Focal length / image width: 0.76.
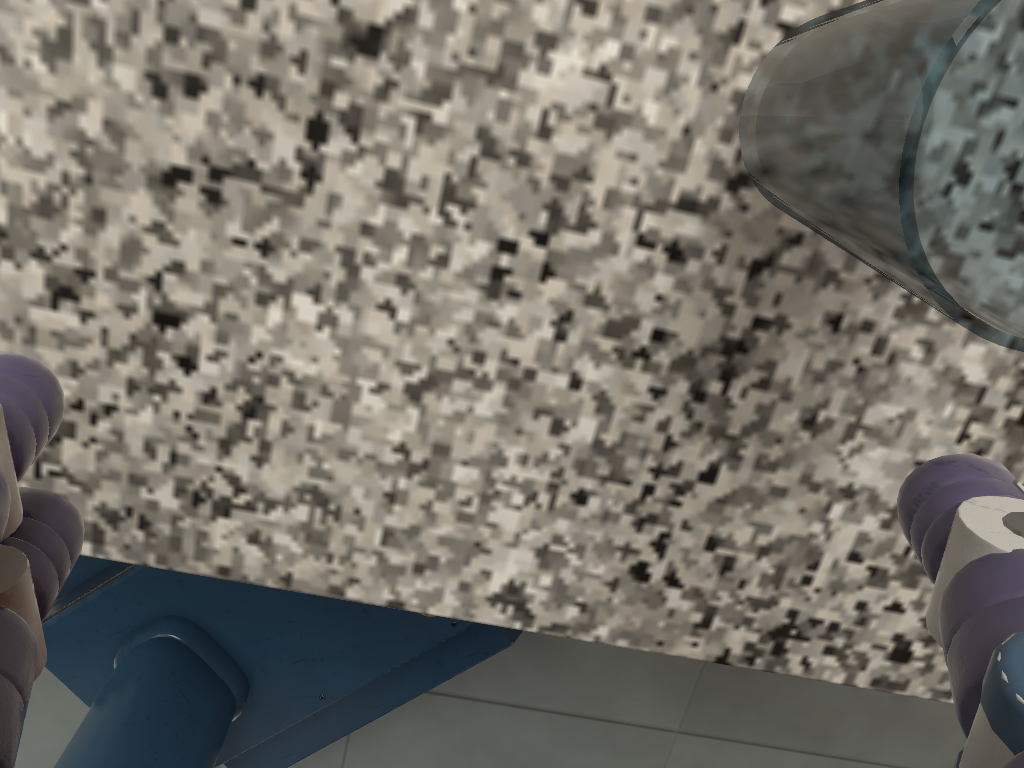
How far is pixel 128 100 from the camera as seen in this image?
192 millimetres

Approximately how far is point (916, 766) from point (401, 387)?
1.711 metres

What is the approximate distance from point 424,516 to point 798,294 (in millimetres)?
125

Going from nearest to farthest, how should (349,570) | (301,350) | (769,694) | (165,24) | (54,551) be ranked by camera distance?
(54,551) < (165,24) < (301,350) < (349,570) < (769,694)

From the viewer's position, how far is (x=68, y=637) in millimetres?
1038

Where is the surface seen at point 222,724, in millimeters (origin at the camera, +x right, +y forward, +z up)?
(-366, 994, -431)

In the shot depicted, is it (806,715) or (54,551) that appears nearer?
(54,551)

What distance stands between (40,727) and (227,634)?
687mm

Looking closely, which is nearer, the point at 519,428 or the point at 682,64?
the point at 682,64

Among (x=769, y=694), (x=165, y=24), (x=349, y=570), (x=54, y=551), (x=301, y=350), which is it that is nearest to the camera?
(x=54, y=551)

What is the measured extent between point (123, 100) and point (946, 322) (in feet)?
0.734

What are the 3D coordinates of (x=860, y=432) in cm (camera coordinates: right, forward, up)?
(10.2, 23.0, -1.4)

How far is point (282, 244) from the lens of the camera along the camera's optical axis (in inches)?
8.11

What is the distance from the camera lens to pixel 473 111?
0.641 ft

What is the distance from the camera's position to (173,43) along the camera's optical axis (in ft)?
0.617

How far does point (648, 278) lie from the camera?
0.212 meters

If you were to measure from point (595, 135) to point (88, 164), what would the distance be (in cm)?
12.8

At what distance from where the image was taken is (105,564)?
3.542ft

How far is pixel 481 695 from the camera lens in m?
1.437

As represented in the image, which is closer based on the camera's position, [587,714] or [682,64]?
[682,64]

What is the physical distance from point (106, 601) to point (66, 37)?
100.3cm

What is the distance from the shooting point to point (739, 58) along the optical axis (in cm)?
19.3

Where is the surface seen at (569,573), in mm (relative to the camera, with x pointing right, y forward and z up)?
(18, 245, -59)
